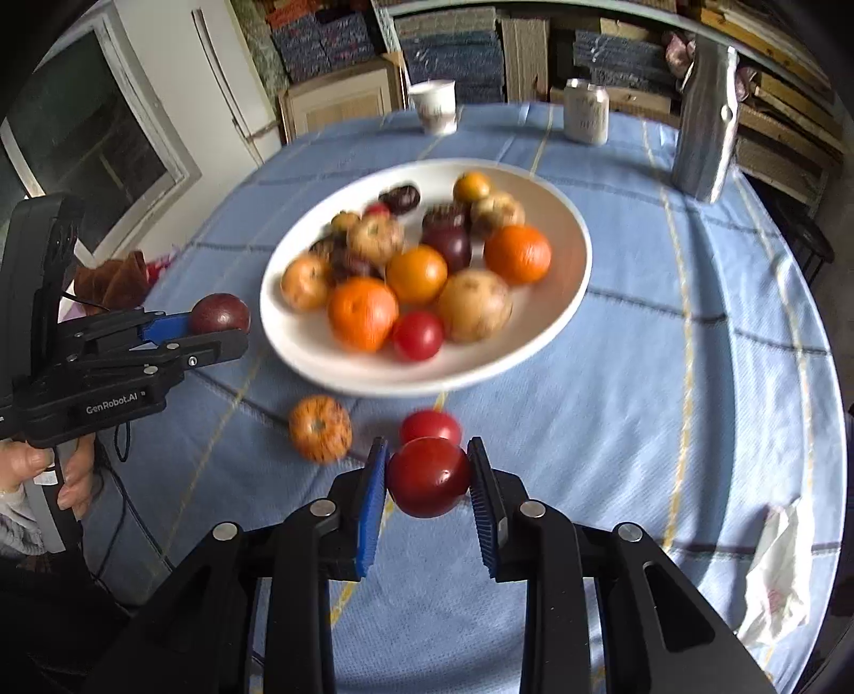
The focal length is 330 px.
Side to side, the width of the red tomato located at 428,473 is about 2.9 centimeters.
